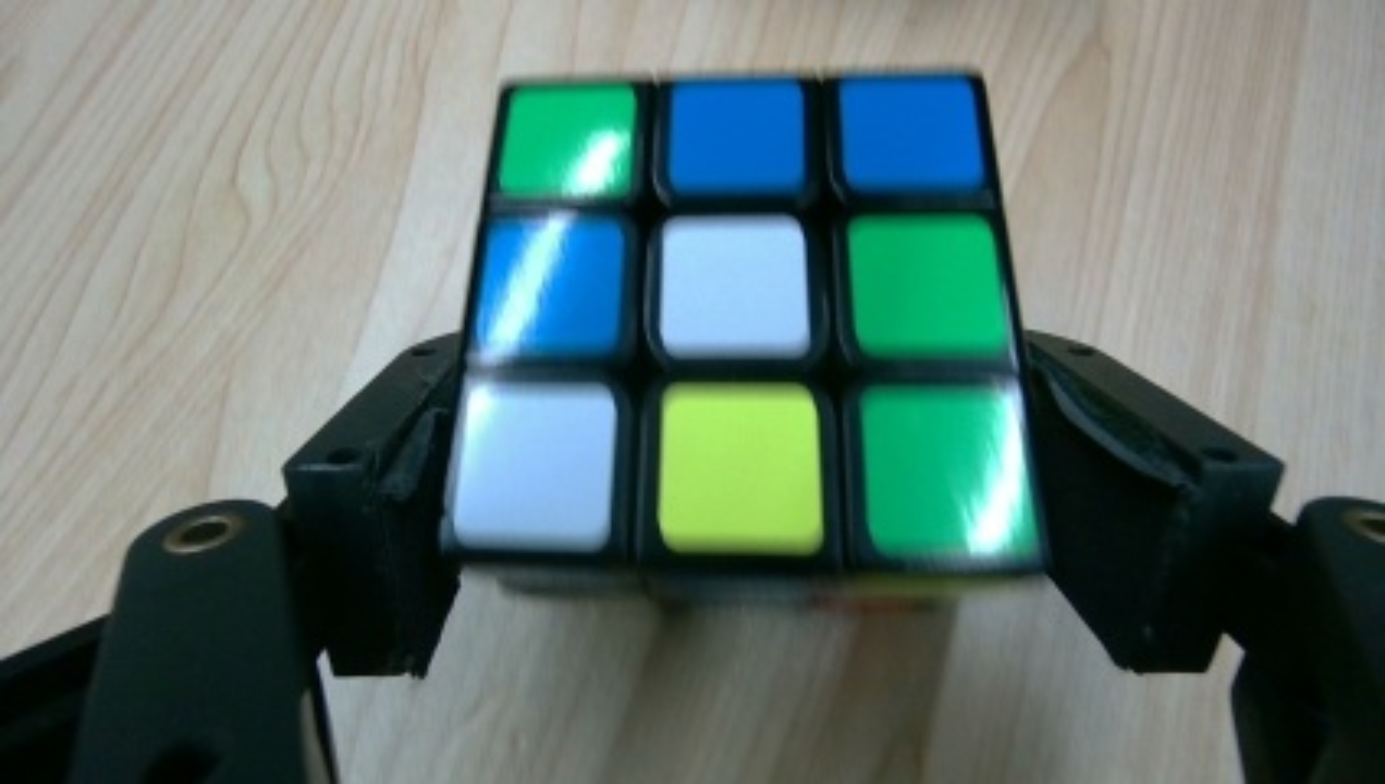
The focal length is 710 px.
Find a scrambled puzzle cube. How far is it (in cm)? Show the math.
Location: (743, 406)
Edge pixels: (463, 345), (1022, 331)
Apparent size = √((1022 − 463)² + (345 − 331)²) = 559 px
Actual size ≈ 5.7 cm
Distance = focal length × actual size / apparent size = 710 × 5.7 / 559 = 7.2 cm
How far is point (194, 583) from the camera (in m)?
0.06
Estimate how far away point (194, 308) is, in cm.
14.0
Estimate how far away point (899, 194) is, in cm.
8.1
